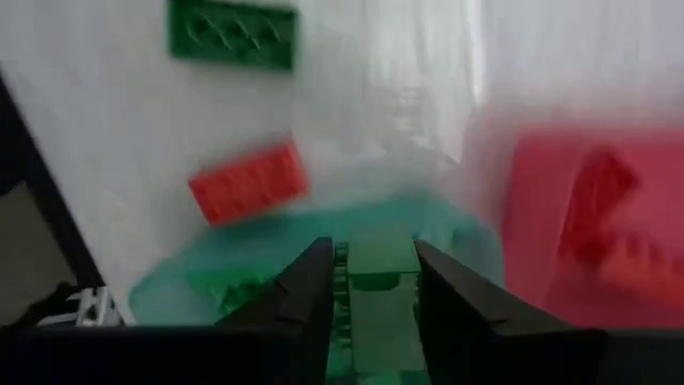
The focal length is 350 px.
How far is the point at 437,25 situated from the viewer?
0.188m

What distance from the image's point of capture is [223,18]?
6.53 inches

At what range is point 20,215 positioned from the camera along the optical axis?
227 mm

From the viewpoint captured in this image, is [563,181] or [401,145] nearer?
[563,181]

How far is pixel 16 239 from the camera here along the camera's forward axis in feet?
0.764

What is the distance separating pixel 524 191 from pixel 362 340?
15.7 cm

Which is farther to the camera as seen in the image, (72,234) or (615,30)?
(72,234)

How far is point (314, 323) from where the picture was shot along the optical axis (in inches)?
2.62

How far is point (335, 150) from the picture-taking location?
0.213 meters

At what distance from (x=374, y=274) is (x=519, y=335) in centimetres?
3.9

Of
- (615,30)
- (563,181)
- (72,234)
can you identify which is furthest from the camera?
(72,234)

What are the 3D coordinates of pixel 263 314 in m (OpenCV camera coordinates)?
(-0.014, 0.021, 0.060)

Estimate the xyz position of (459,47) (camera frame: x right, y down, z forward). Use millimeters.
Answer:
(65, -80, 192)

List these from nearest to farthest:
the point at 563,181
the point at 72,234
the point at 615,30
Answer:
the point at 563,181 < the point at 615,30 < the point at 72,234

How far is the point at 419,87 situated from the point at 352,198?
0.258ft

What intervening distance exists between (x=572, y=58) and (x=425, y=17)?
87mm

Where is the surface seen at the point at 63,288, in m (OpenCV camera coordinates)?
(-0.200, 0.069, 0.247)

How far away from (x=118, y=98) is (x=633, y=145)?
311mm

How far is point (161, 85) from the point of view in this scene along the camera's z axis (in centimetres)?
19.8

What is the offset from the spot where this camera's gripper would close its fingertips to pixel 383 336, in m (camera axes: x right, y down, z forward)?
(0.000, 0.020, -0.016)

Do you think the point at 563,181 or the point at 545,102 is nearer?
the point at 563,181

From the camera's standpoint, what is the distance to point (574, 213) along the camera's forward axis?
202mm

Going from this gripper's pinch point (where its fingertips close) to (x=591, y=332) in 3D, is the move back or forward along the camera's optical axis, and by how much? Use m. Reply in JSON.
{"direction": "back", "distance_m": 0.069}

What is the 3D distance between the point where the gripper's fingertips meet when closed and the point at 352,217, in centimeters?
10.7

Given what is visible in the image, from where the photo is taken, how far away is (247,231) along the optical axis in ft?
0.695

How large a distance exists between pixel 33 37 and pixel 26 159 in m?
0.074

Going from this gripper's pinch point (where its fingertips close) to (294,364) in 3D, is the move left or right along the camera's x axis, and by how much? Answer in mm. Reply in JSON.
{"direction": "left", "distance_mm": 18}
